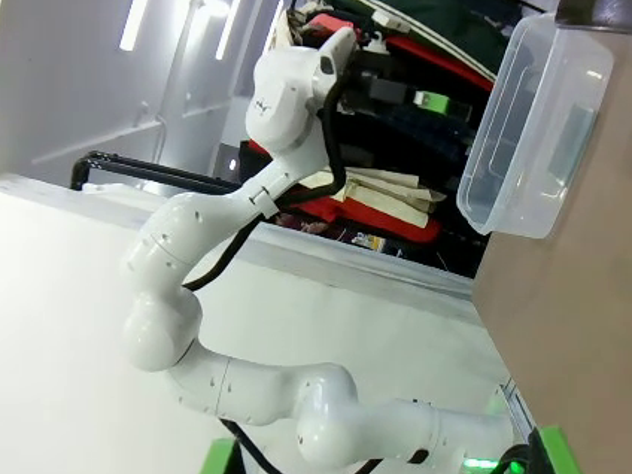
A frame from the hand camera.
Operator: Which is the more distant of point x=204, y=446 and point x=179, y=149?
Robot: point x=179, y=149
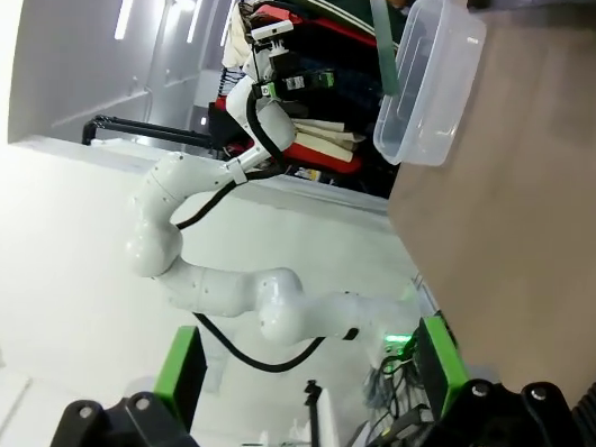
Operator: Which is the more distant of point x=56, y=238 and point x=26, y=337?
Robot: point x=26, y=337
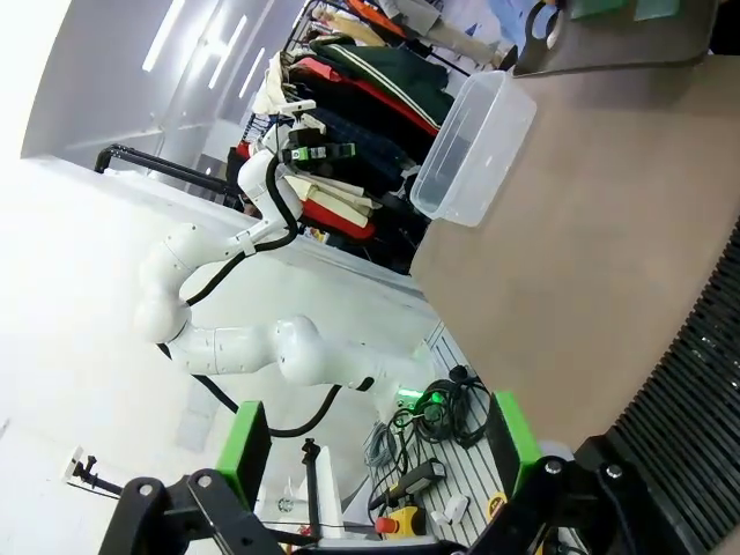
Operator: Which is the more distant of point x=121, y=433 and point x=374, y=396?
Robot: point x=121, y=433
